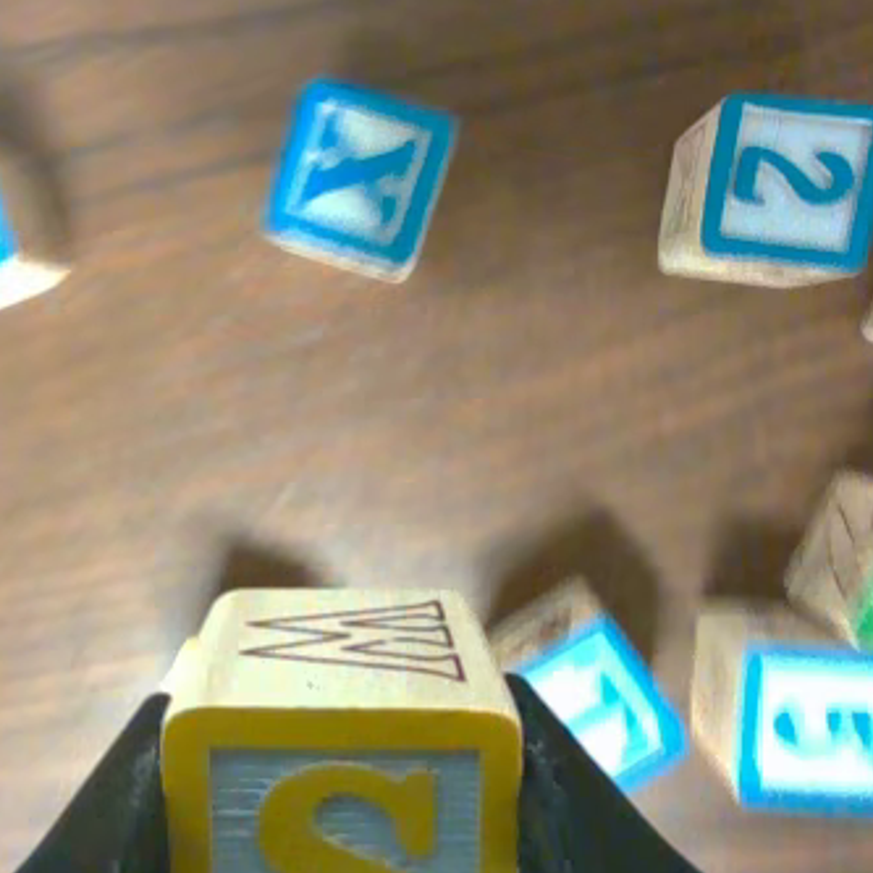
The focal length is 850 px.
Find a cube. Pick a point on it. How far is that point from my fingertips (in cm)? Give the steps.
Where the fingertips would meet: pixel (312, 759), depth ≈ 9.5 cm
Cube: pixel (342, 722), depth ≈ 7.6 cm
Forward = object depth - fingertip depth = 7.6 - 9.5 = -1.9 cm
Right of the fingertips ≈ 0.3 cm
Down from the fingertips ≈ -1.0 cm
Total distance = √(forward² + right² + down²) = √((-1.9)² + 0.3² + (-1.0)²) = 2.2 cm
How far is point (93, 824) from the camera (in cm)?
6.6
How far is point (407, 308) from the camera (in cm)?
19.6
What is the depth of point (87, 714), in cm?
21.8
